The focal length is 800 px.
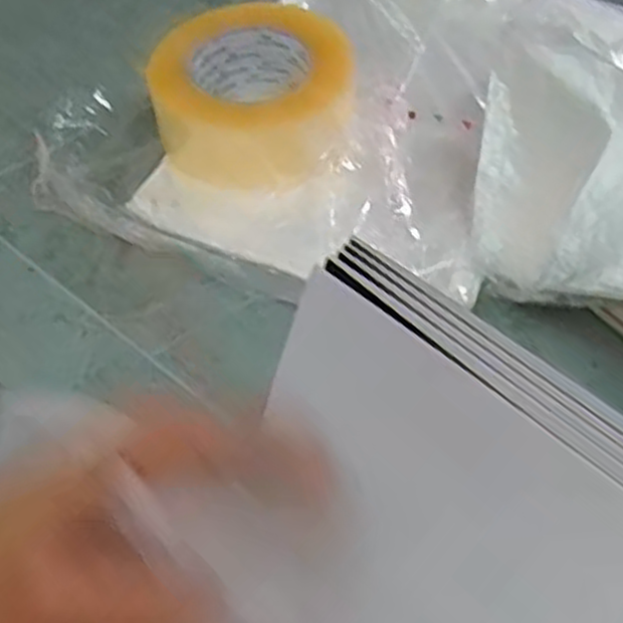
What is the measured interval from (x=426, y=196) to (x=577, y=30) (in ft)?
0.43

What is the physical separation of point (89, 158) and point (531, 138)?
0.29 m

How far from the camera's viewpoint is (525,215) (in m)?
0.45

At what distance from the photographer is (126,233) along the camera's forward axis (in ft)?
1.58

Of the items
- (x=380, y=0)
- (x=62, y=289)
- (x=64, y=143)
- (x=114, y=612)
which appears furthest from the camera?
(x=380, y=0)

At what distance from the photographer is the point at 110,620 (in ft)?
0.55

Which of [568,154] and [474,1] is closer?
[568,154]

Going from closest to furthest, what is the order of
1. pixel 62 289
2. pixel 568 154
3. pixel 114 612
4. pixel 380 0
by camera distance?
pixel 114 612 → pixel 568 154 → pixel 62 289 → pixel 380 0

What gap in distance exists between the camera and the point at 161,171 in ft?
1.70

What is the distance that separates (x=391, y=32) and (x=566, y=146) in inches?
9.06

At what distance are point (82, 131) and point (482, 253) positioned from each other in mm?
281

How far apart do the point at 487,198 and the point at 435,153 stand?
0.07 meters

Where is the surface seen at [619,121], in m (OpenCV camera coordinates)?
(0.156, -0.096, 0.402)

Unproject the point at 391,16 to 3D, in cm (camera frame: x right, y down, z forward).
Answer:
(6.3, -23.2, 61.8)

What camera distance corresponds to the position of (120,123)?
0.56 m

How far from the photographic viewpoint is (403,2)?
0.63 metres

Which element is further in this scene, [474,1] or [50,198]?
[474,1]

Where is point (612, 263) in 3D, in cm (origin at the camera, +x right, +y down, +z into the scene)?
(15.1, -2.4, 40.4)

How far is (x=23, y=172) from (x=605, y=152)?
0.37 meters

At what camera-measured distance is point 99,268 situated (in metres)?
0.49

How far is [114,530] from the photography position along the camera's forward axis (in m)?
0.17

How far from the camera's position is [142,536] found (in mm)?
171

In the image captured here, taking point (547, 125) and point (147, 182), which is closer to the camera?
point (547, 125)
